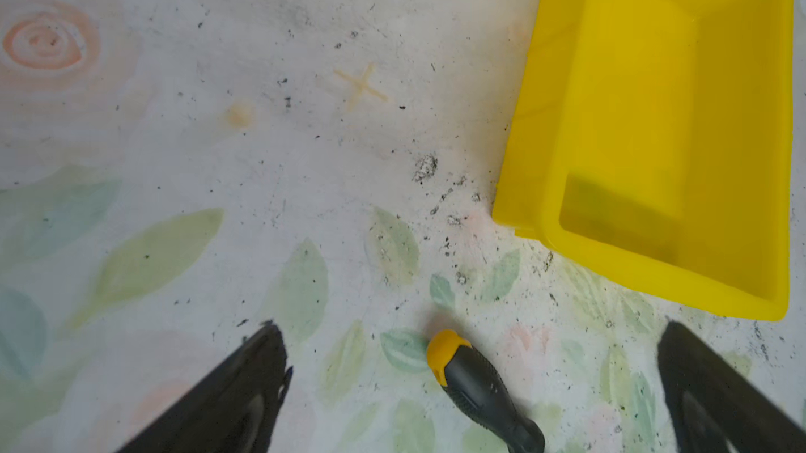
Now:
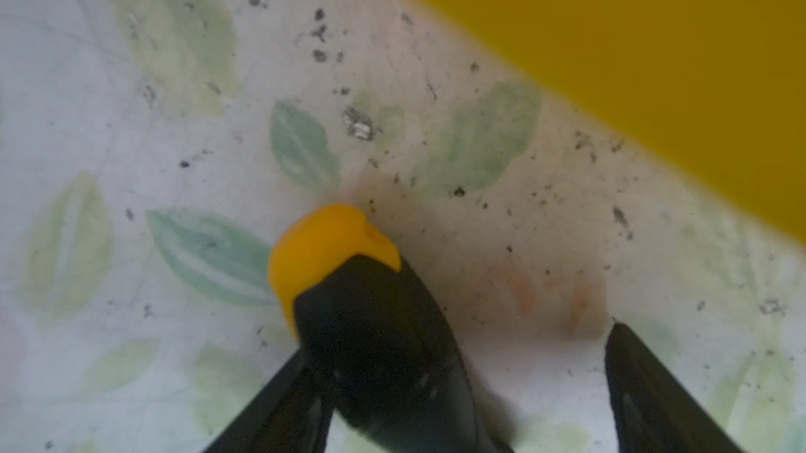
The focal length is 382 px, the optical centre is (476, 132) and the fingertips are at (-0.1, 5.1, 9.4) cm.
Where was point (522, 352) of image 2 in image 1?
[528, 368]
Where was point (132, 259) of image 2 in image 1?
[371, 359]
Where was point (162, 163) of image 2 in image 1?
[388, 309]
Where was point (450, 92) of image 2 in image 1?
[491, 259]
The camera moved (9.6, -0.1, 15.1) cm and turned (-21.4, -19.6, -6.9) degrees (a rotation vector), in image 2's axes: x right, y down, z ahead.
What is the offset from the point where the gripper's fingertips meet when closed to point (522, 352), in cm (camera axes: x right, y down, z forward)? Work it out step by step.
Match in image 1: (528, 368)
Lens distortion: small, but non-square pixels can throw off triangulation
Depth by eye ≈ 10.4 cm
Right of the camera ≈ 1.3 cm
Down from the camera ≈ 5.6 cm
Offset = (right, down, depth) - fingertips = (1.3, 5.6, 10.4) - (-0.1, 5.1, 9.4) = (1.4, 0.5, 1.0) cm
Between the fingers? maybe
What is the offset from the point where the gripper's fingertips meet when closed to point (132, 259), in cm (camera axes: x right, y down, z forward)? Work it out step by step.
Match in image 1: (371, 359)
Lens distortion: small
Without the rotation = (371, 359) rotated by (21.4, 19.6, 6.9) degrees = (496, 185)
Disparity in x = 496 - 132 = 364 px
Pixels from centre = 496 - 476 = 20 px
Depth = (focal length · move right - pixels from centre · move ahead) / disparity = (382 · 9.6 - 20 · 15.1) / 364 = (3667.2 - 302) / 364 = 3365.2 / 364 = 9.2 cm
Right of the camera ≈ -8.3 cm
Down from the camera ≈ 2.9 cm
Offset = (right, down, depth) - fingertips = (-8.3, 2.9, 9.2) - (-0.1, 5.1, 9.4) = (-8.2, -2.2, -0.2) cm
Between the fingers? no
